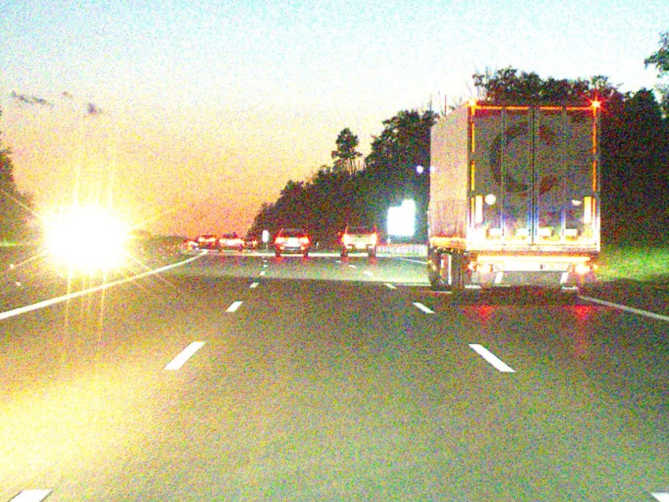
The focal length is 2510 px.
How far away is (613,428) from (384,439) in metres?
2.24

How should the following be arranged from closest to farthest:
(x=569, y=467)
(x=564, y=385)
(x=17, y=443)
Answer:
(x=569, y=467)
(x=17, y=443)
(x=564, y=385)

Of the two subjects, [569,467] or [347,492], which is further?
[569,467]

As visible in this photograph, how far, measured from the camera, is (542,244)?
48016 millimetres

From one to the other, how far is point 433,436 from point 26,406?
4.23 meters

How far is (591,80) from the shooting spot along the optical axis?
47.9 meters

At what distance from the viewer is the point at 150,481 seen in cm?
1507

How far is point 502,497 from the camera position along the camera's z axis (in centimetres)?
1425

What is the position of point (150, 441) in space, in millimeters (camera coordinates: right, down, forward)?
(-1291, 1324, 17638)

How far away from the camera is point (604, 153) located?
4795 centimetres

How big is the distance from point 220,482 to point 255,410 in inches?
217

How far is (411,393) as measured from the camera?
74.7 ft

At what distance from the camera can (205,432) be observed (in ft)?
61.2

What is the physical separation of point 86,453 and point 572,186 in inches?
1255

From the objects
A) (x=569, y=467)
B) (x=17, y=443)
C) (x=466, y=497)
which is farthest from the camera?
(x=17, y=443)

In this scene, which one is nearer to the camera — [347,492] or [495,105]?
[347,492]

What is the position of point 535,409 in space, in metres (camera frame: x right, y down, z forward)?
(1.67, 1.31, 20.80)

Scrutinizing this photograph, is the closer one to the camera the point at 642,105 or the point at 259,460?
the point at 259,460

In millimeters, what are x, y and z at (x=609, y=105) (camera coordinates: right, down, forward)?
(5256, -2763, 47899)

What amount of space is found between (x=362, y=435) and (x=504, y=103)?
3000cm

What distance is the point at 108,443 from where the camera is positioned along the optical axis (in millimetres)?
17516

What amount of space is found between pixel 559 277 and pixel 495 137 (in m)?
2.95

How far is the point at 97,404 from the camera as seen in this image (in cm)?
2113
